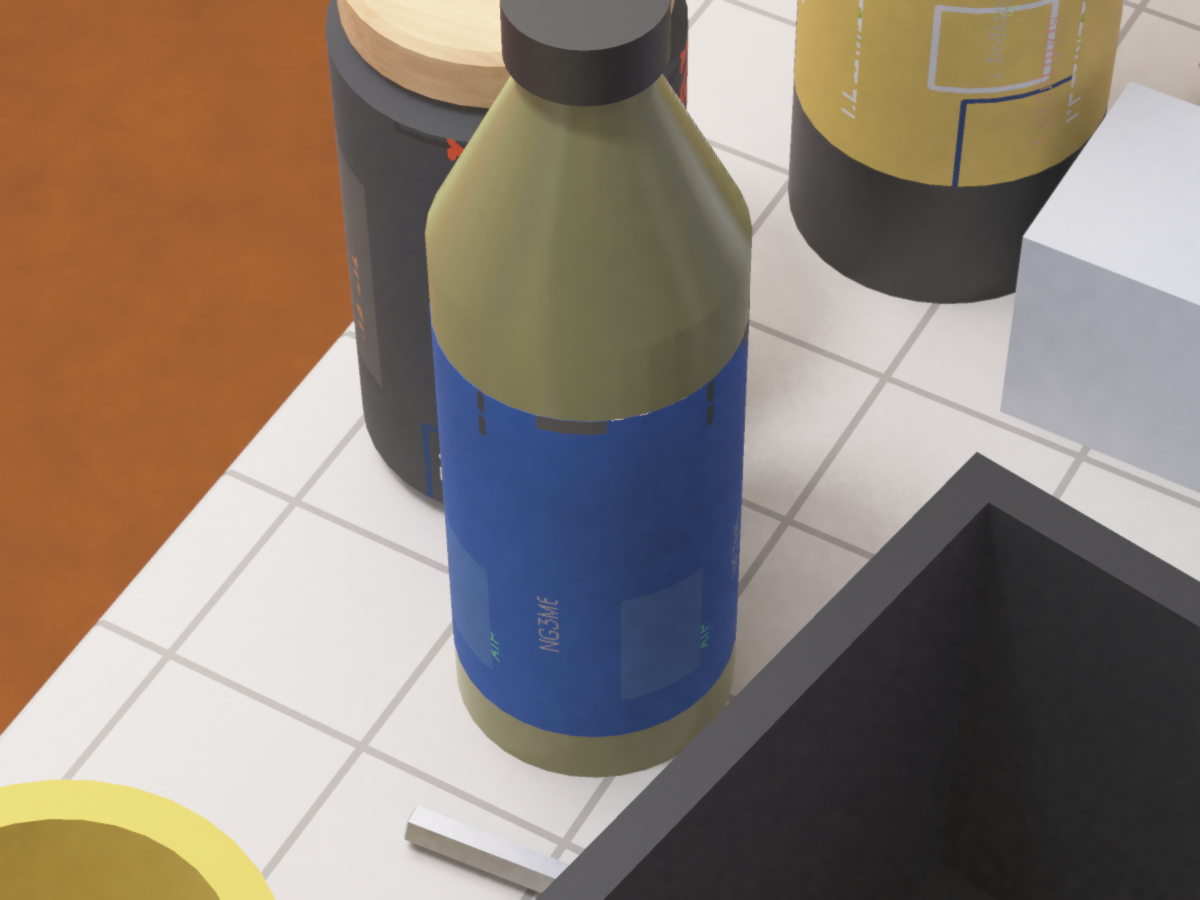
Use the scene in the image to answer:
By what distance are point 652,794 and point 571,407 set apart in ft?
0.293

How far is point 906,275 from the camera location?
75.8 cm

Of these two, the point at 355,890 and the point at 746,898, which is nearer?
the point at 746,898

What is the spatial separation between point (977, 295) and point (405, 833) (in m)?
0.206

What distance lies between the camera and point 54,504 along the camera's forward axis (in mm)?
1870

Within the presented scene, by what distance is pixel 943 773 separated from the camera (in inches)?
24.55

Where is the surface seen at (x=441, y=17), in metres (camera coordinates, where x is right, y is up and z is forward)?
(-0.031, 0.085, 0.619)

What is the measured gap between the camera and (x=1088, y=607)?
56.3cm

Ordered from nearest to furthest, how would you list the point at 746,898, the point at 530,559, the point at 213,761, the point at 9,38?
the point at 746,898, the point at 530,559, the point at 213,761, the point at 9,38

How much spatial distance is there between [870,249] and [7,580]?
1159 mm

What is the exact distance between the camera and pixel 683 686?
2.159 feet

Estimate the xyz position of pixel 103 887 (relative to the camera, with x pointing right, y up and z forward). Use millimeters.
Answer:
(-99, -87, 626)

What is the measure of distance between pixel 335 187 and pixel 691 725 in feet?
4.611

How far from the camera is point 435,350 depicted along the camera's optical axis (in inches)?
23.77

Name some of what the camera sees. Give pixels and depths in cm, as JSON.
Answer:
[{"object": "bottle", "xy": [591, 396], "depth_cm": 58.0}]

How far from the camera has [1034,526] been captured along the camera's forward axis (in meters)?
0.560

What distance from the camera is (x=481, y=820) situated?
2.183ft

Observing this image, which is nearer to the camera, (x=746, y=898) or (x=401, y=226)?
(x=746, y=898)
